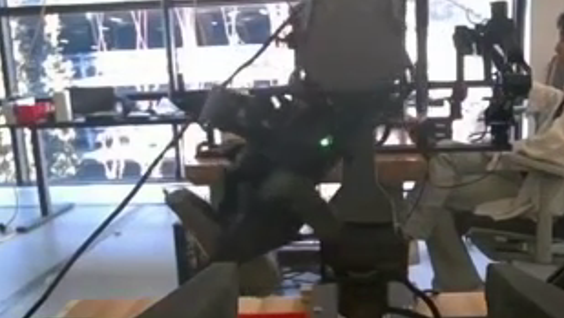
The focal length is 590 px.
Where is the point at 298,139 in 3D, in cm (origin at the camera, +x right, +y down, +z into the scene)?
(1.3, -1.4, 44.0)

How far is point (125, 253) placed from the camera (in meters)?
3.684

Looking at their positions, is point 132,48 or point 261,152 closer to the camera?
point 261,152

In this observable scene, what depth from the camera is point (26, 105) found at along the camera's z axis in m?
4.458

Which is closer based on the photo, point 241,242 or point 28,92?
point 241,242

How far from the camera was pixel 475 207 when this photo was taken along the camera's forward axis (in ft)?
6.649

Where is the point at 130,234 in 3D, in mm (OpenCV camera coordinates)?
(-1023, 519, 4071)

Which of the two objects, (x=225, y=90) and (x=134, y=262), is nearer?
(x=225, y=90)

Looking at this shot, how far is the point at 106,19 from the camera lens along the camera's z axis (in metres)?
4.642

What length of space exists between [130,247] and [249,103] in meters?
3.545

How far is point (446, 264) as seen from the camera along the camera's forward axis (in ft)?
6.708

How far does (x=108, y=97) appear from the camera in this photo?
4465 mm

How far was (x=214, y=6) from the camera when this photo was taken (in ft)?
14.823

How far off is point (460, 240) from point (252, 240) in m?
1.775

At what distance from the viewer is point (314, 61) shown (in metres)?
0.392

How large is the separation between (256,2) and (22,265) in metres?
2.425

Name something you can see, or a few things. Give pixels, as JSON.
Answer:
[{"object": "seated person", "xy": [552, 141]}]

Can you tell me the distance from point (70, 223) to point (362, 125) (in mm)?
4444
